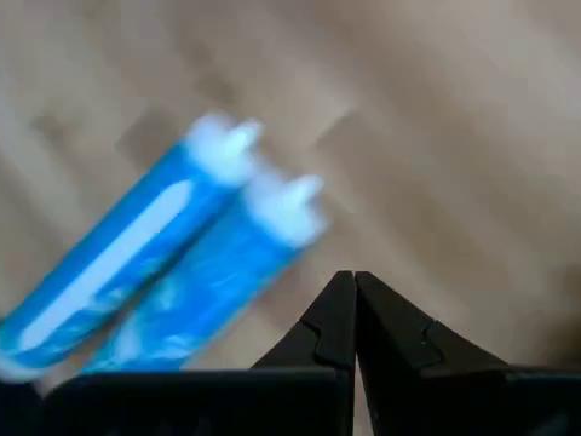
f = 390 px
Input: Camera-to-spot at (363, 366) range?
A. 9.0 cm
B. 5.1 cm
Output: A
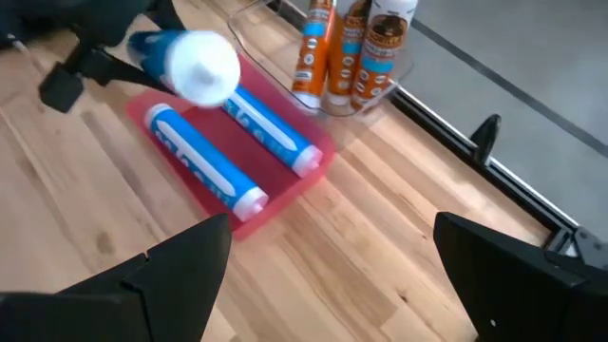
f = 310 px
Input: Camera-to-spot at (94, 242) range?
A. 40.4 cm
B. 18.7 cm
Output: A
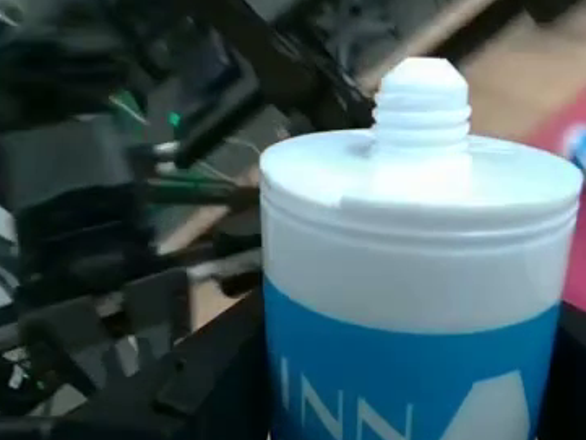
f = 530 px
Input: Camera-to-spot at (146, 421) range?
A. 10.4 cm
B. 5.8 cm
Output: B
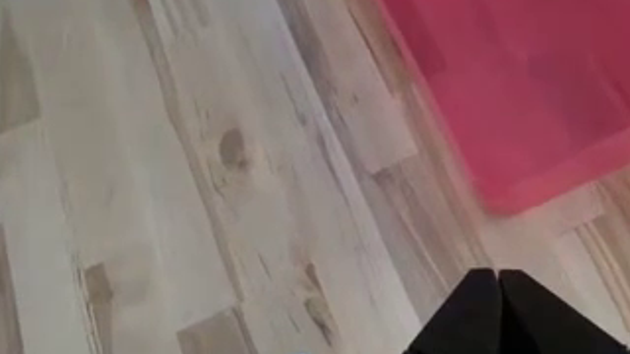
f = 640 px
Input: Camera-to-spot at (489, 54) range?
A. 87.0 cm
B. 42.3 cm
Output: B
